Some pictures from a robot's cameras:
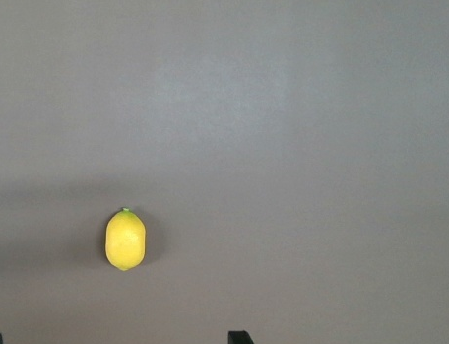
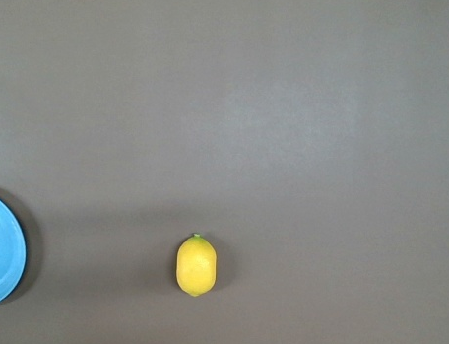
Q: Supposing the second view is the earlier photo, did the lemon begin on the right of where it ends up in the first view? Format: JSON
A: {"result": "yes"}
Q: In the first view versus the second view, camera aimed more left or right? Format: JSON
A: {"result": "right"}
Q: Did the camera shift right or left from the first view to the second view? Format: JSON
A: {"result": "left"}
